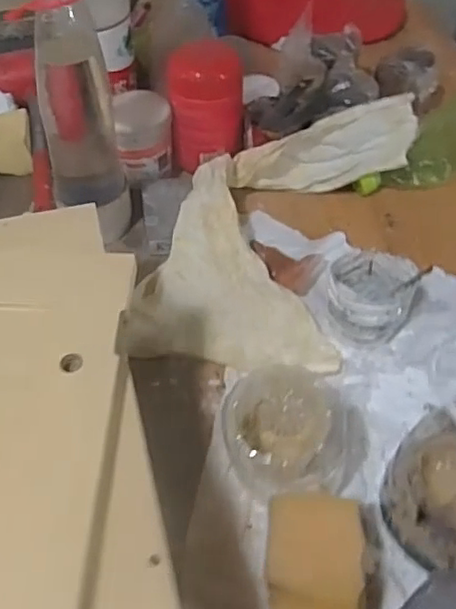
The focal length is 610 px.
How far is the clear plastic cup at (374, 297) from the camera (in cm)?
54.7
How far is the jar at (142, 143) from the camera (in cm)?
69.8
